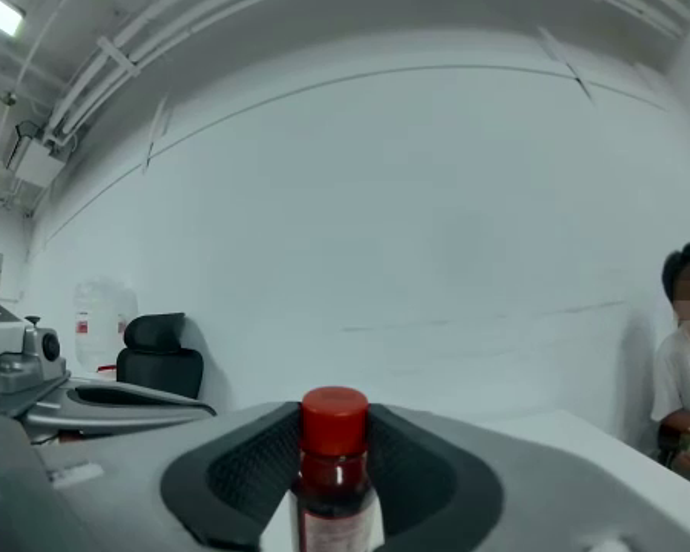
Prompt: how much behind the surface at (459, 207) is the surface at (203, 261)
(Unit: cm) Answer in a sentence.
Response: Depth difference is 15.9 cm.

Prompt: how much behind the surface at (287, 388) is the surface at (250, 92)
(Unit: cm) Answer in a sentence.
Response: Depth difference is 27.3 cm.

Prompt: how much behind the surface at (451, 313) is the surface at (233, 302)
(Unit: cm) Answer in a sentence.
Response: Depth difference is 14.5 cm.

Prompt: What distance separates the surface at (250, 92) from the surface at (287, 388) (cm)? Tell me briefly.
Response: Looks like 140.1 cm.

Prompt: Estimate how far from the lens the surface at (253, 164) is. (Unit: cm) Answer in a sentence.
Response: I'd say 88.3 cm.

